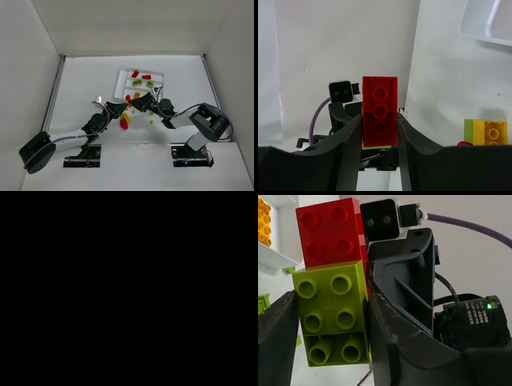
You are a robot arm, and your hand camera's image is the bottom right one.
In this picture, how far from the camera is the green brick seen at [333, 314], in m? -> 0.139m
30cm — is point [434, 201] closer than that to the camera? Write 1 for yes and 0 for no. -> 0
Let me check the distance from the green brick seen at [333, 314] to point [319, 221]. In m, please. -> 0.050m
